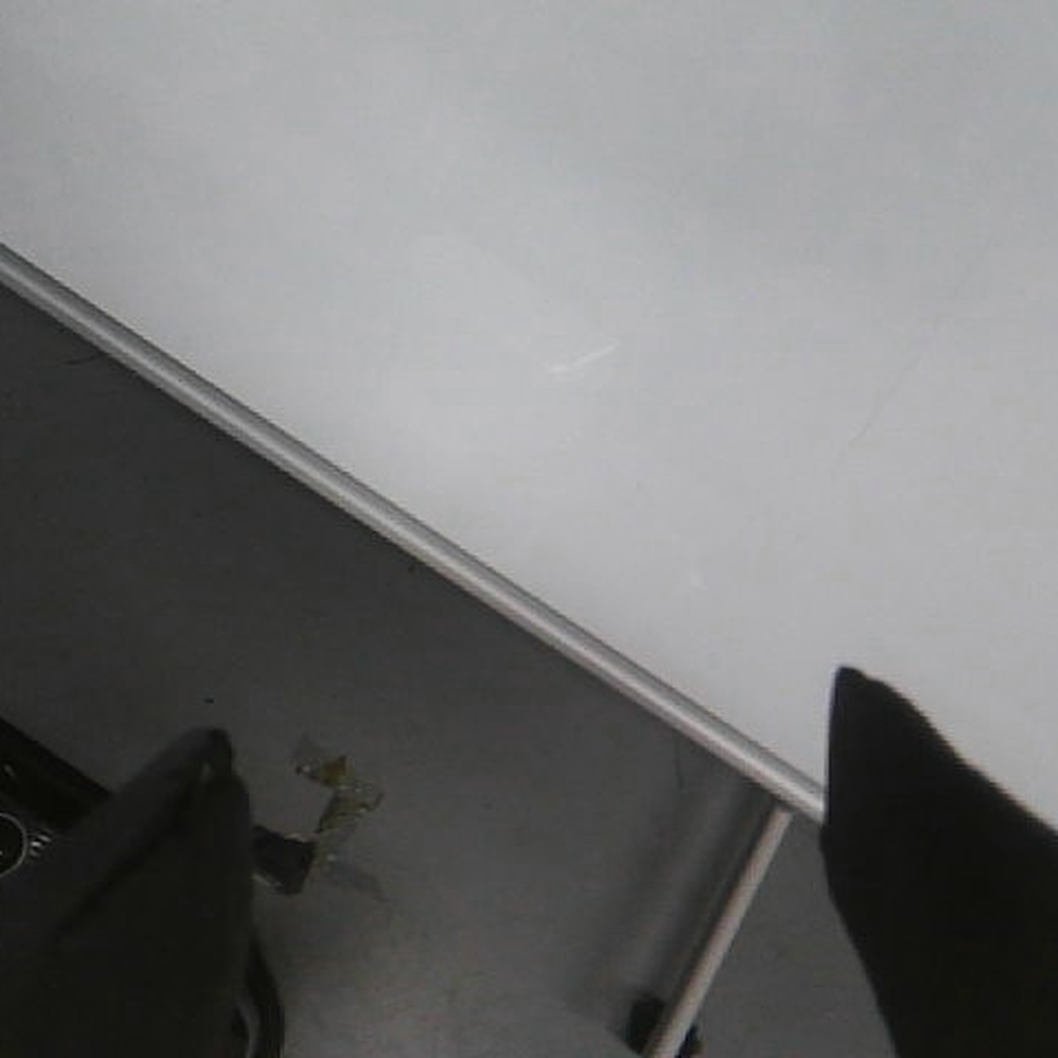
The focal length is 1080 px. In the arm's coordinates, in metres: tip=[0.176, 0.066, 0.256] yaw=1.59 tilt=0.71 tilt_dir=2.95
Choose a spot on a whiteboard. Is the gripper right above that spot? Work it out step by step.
Whiteboard: pixel (787, 336)
Going straight down, the gripper lands at: (367, 875)
Gap right in the image ≈ 0.113 m
Gap up in the image ≈ 0.156 m
Image right, in the arm's axes = (cos(yaw), sin(yaw)) = (cos(1.59), sin(1.59)) = (-0.019, 1.000)
Image up, in the arm's axes = (-sin(yaw), cos(yaw)) = (-1.000, -0.019)
Move = gap right × image right + gap up × image up = 0.113 × (-0.019, 1.000) + 0.156 × (-1.000, -0.019) = (-0.158, 0.110) m
Target = tip + move = (0.176, 0.066) + (-0.158, 0.110) = (0.018, 0.176) m
Length of the move = √((-0.158)² + 0.110²) = 0.193 m
Lined up (within 0.02 m)? 0.193 ≥ 0.02, so no
